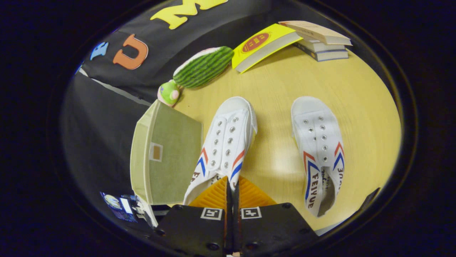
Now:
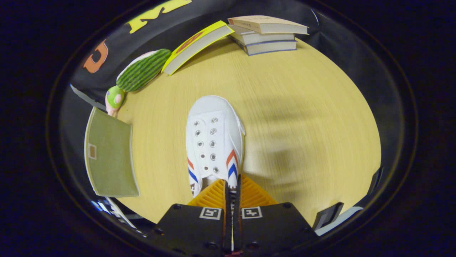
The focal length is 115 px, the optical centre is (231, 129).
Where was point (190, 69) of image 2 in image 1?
[262, 68]
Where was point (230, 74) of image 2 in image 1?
[311, 78]
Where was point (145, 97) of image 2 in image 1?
[216, 94]
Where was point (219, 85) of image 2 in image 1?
[307, 88]
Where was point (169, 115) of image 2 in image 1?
[263, 113]
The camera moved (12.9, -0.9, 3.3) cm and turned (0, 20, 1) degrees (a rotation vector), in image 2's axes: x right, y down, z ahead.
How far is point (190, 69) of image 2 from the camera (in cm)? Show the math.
In image 1: (262, 68)
Lens distortion: too large to triangulate
Depth by eye ≈ 30.7 cm
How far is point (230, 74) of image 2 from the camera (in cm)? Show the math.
In image 1: (311, 78)
Lens distortion: too large to triangulate
Depth by eye ≈ 25.0 cm
